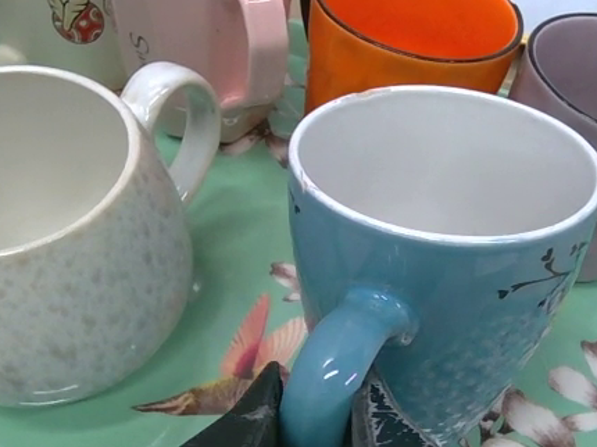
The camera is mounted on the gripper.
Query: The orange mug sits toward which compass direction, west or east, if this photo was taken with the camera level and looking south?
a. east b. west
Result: b. west
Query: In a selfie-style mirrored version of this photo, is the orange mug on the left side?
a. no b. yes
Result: b. yes
